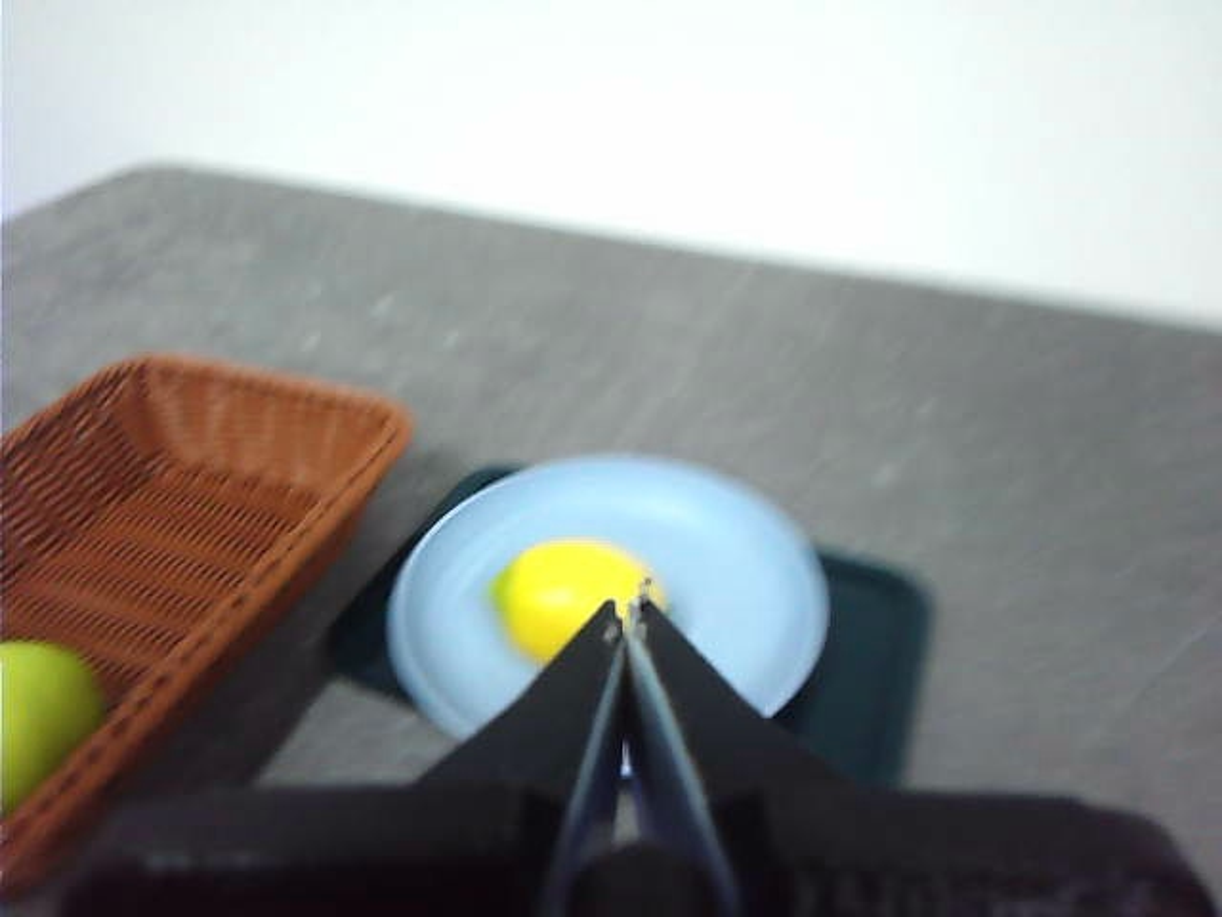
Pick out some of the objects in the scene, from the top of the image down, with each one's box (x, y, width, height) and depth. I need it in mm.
brown wicker basket: [0, 355, 411, 541], 463 mm
light blue plate: [388, 457, 441, 282], 427 mm
dark green tray: [328, 466, 604, 319], 378 mm
yellow lemon: [491, 539, 173, 124], 362 mm
green apple: [0, 640, 105, 176], 303 mm

